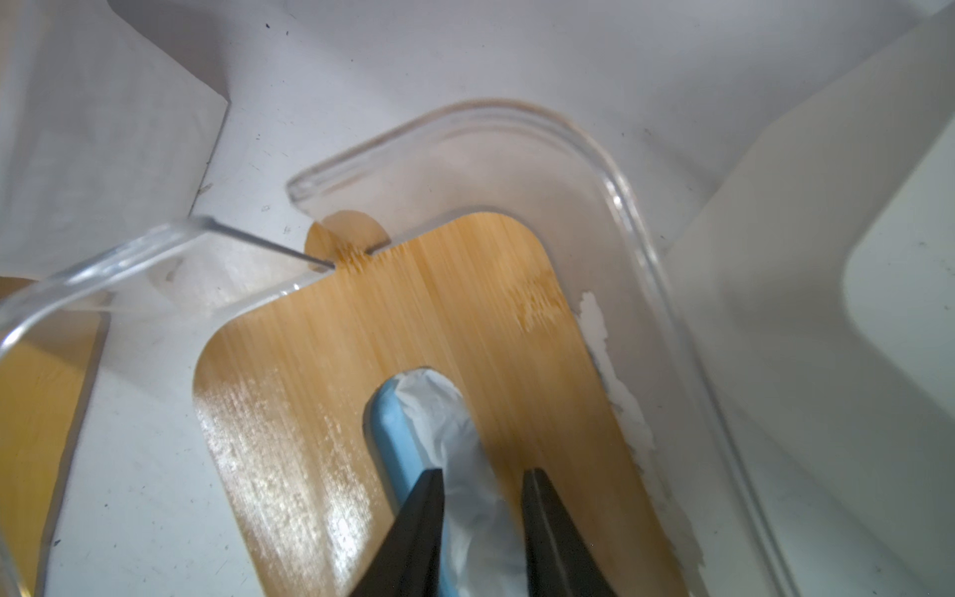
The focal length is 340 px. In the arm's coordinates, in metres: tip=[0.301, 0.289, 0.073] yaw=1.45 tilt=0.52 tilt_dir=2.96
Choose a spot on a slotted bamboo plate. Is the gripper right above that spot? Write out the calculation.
Slotted bamboo plate: pixel (414, 310)
Going straight down, the gripper lands at: (481, 486)
Error right in the picture: about -0.019 m
Error up in the picture: about 0.046 m
Picture right, in the arm's axes = (cos(yaw), sin(yaw)) = (cos(1.45), sin(1.45)) = (0.121, 0.993)
Picture up, in the arm's axes = (-sin(yaw), cos(yaw)) = (-0.993, 0.121)
Move = error right * picture right + error up * picture up = -0.019 * (0.121, 0.993) + 0.046 * (-0.993, 0.121) = (-0.048, -0.013) m
Target = tip + move = (0.301, 0.289) + (-0.048, -0.013) = (0.253, 0.276) m
Length of the move = sqrt((-0.048)^2 + (-0.013)^2) = 0.050 m
Lined up (within 0.02 m)? 0.050 >= 0.02, so no
